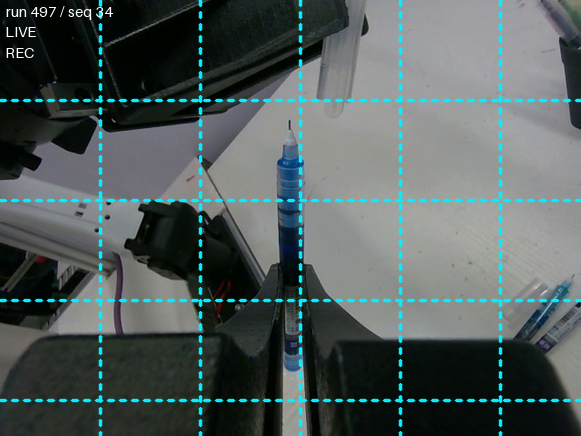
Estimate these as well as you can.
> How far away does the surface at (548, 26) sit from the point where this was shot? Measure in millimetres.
383
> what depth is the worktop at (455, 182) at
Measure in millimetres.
373
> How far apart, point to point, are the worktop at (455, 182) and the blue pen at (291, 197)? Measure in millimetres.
304
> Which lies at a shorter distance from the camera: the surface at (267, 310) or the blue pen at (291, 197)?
surface at (267, 310)
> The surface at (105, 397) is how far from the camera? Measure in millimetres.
31
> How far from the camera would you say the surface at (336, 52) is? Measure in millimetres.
104
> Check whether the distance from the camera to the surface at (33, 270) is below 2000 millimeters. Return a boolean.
True
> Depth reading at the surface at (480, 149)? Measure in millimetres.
373
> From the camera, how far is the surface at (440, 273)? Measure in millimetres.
344
